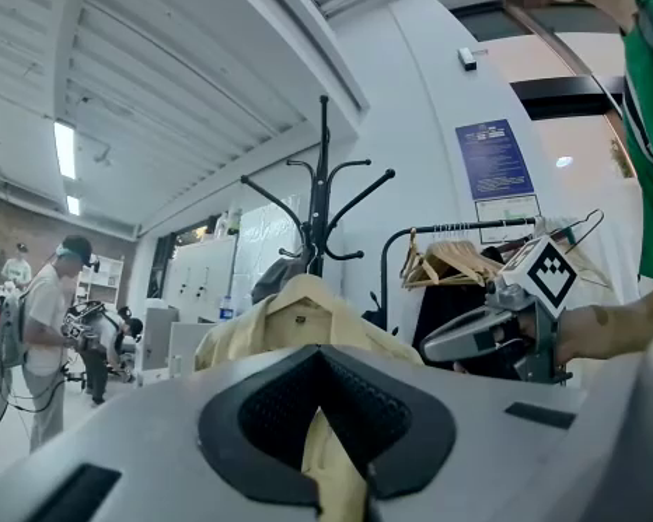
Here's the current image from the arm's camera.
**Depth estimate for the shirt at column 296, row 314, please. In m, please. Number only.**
0.420

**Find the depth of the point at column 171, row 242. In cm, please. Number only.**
357.4

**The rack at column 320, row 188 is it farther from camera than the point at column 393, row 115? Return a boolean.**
False

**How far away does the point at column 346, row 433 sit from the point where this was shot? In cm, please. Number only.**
8.9

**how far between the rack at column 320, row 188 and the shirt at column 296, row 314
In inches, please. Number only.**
12.5

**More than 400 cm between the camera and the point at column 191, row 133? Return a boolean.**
False

